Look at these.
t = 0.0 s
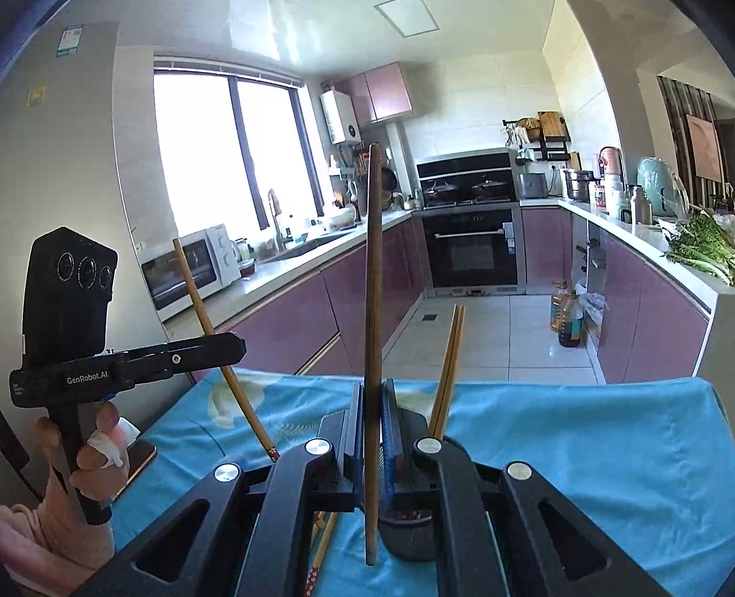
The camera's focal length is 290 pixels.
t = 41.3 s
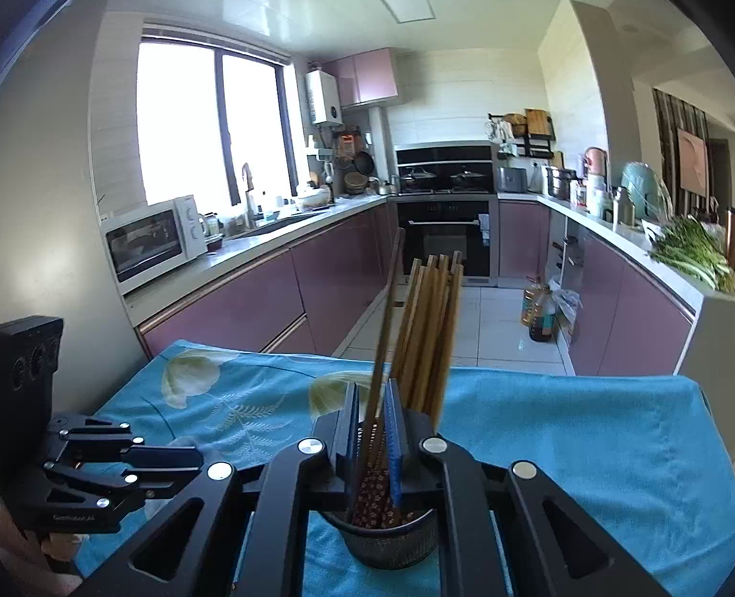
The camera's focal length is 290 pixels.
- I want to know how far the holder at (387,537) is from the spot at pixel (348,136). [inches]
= 113.9
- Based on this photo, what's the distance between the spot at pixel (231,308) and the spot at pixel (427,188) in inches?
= 76.7
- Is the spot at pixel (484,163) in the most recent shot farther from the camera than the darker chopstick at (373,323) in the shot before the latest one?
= Yes
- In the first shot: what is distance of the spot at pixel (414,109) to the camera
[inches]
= 91.1
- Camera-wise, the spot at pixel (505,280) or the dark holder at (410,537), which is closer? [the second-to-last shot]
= dark holder at (410,537)
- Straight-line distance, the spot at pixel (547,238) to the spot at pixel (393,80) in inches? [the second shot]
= 72.1
